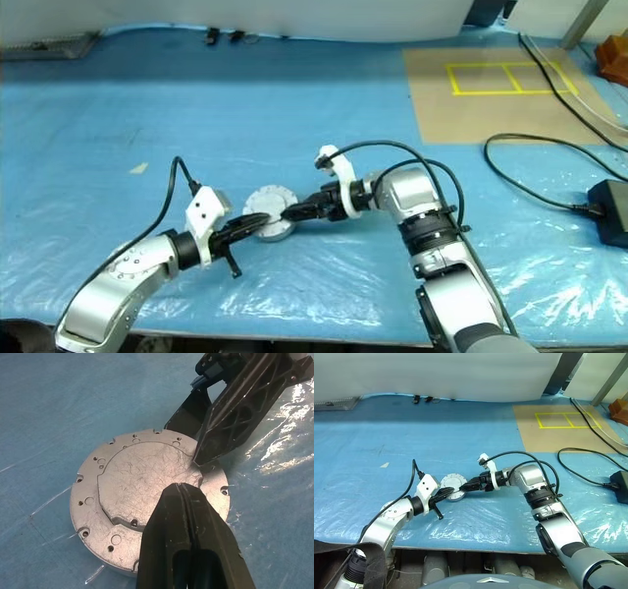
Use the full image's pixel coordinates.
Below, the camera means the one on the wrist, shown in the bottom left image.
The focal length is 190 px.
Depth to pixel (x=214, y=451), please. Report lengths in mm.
114 mm
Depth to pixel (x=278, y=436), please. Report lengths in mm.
198 mm
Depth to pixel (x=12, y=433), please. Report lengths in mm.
190 mm
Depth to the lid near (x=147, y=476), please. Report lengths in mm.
118 mm
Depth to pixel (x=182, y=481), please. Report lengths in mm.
117 mm
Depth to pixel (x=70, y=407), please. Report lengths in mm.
217 mm
